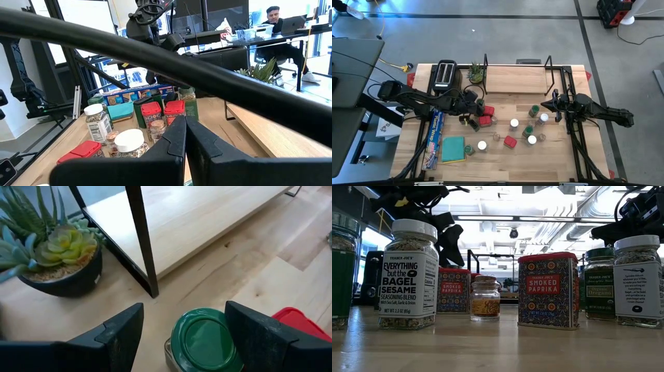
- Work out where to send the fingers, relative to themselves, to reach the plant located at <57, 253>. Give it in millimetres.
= left: 130, up: 21, forward: 84
